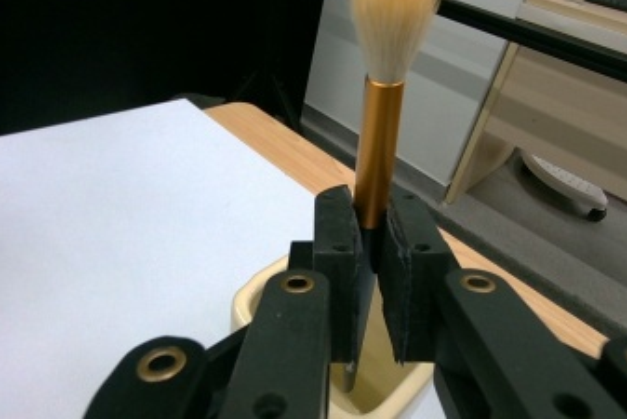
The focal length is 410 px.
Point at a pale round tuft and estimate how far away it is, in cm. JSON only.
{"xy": [395, 0], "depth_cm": 7.2}
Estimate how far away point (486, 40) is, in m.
1.225
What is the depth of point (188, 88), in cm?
126.2
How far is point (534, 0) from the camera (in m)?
1.104
